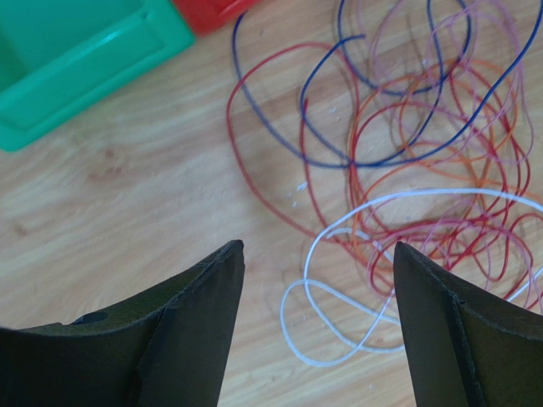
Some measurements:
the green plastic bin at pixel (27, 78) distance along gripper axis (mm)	81
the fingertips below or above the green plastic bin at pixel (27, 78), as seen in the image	below
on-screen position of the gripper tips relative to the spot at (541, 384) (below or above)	above
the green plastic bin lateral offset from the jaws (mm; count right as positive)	-145
